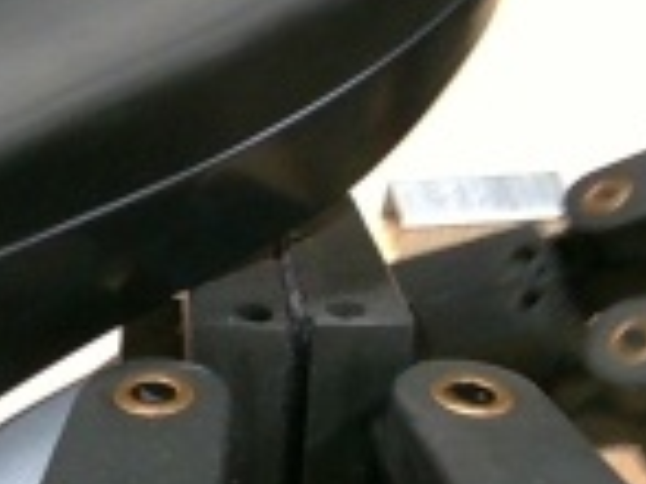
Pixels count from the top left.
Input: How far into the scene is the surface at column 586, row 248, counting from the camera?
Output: 10.7 centimeters
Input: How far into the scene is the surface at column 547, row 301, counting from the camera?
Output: 10.7 centimeters
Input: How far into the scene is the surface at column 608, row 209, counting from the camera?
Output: 10.5 centimeters
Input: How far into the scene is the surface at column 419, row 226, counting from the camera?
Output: 17.5 centimeters
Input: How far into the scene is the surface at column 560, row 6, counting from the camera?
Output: 25.1 centimeters
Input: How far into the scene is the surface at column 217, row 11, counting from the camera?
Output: 6.7 centimeters
